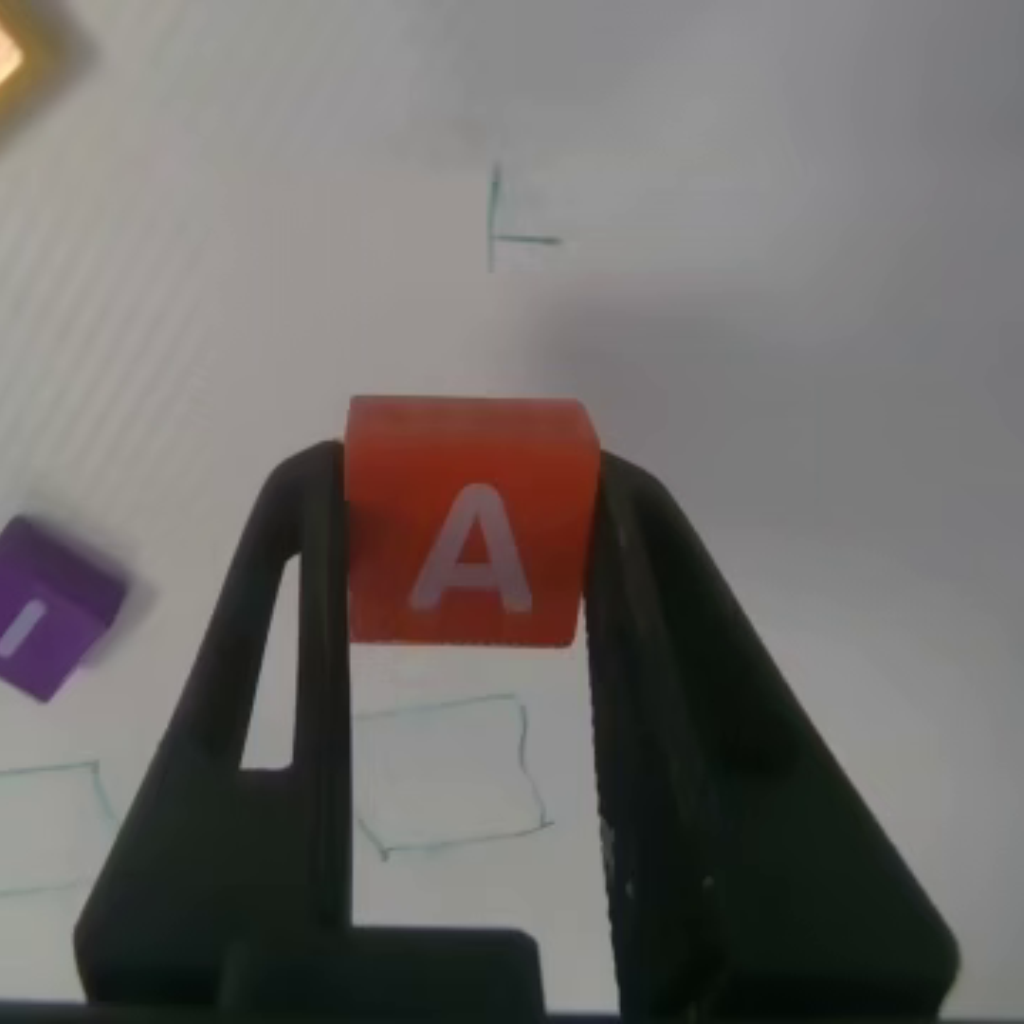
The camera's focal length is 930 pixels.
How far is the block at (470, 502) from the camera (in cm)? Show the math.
True size ≈ 3.2 cm
Edge pixels: (468, 643), (473, 398)
Apparent size = √((473 - 468)² + (643 - 398)²) = 245 px
Depth = focal length × true size / apparent size = 930 × 3.2 / 245 = 12.1 cm
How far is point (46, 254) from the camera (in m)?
0.174
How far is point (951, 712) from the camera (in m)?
0.223
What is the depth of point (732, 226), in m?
0.170
